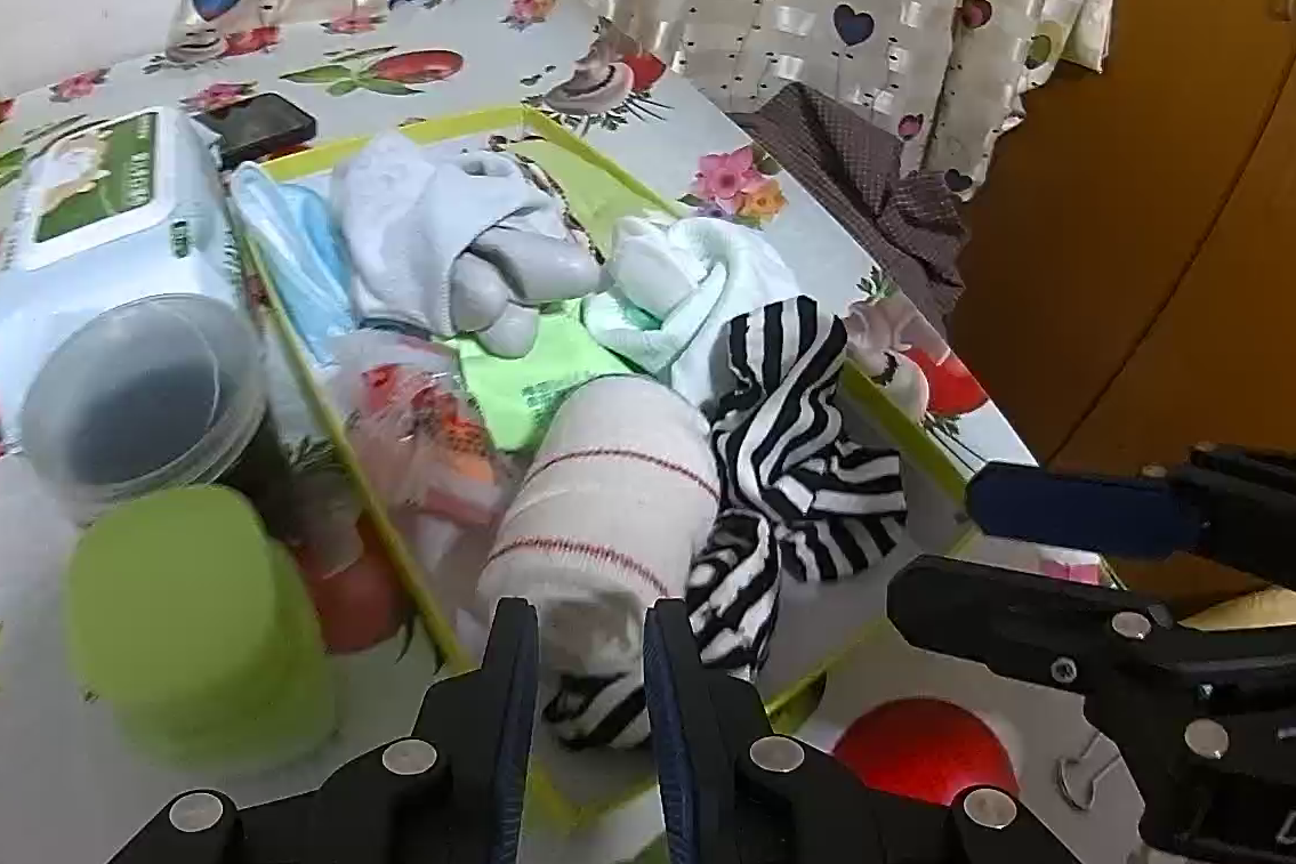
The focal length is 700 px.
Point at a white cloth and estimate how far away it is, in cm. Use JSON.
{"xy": [407, 210], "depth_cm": 18.9}
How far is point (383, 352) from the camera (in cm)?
19.4
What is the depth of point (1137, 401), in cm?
71.1
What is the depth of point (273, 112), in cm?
35.8
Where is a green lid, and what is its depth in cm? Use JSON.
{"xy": [191, 616], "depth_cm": 11.6}
